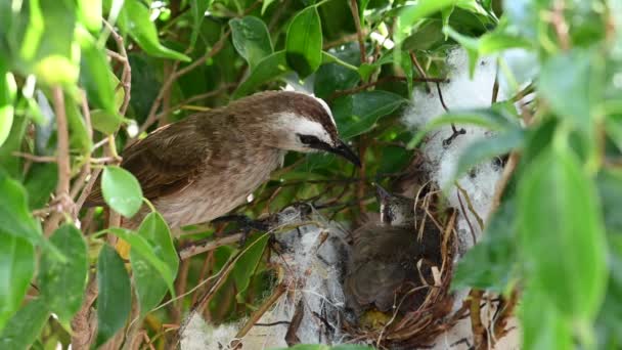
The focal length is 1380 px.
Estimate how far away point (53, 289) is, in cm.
62.6
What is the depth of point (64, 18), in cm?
60.1
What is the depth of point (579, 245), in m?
0.51
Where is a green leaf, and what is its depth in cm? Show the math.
Pixel: (563, 233)
Endpoints: (548, 149), (579, 321)
Size in the image = sqrt((579 - 548)^2 + (321 - 149)^2) = 175 px
Actual size: about 6.5 cm
Distance = focal length * actual size / size in the image = 1380 * 6.5 / 175 = 51.3 cm
